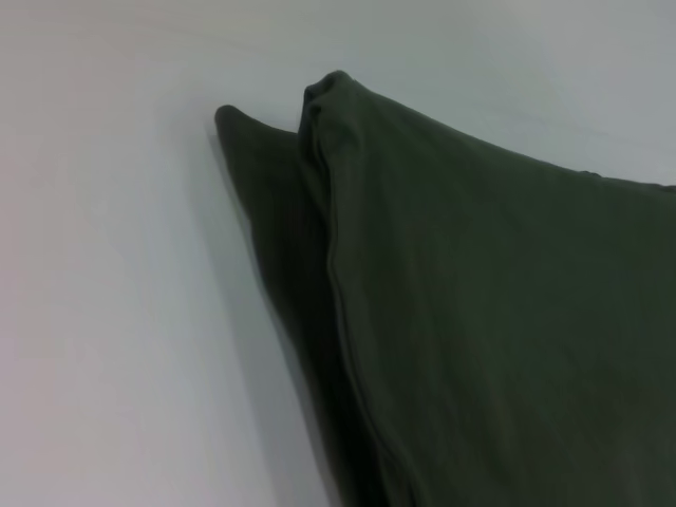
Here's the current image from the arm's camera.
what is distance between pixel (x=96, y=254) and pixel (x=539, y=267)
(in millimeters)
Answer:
Estimated: 215mm.
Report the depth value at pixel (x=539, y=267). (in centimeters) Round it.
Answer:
33cm or so.
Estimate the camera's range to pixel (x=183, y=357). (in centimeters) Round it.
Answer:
22cm from the camera.
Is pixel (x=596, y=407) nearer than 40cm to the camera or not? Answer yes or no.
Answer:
yes
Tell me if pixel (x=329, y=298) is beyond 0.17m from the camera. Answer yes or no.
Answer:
yes
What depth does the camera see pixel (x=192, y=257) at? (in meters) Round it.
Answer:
About 0.25m from the camera.
